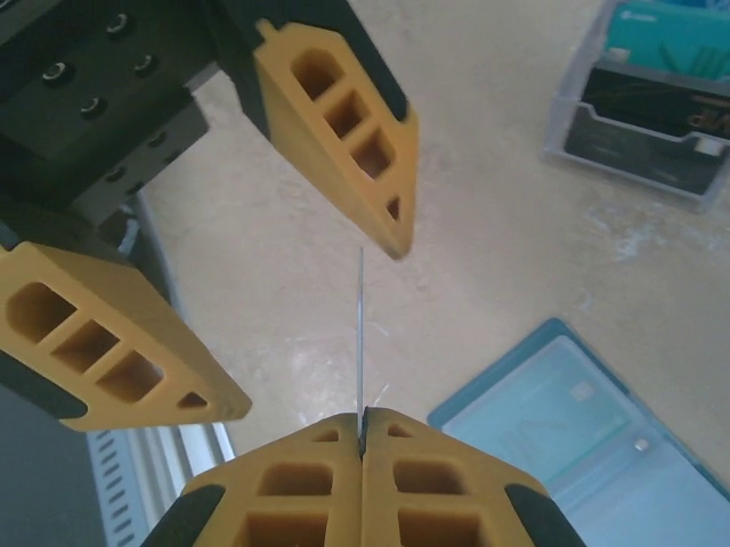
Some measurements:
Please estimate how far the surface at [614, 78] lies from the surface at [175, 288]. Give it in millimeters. 373 mm
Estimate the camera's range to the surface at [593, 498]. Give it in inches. 9.3 in
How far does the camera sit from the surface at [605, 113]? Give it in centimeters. 27.2 cm
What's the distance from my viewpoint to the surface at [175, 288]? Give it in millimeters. 406 mm
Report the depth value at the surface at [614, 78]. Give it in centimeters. 26.4 cm
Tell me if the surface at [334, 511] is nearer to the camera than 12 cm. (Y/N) Y
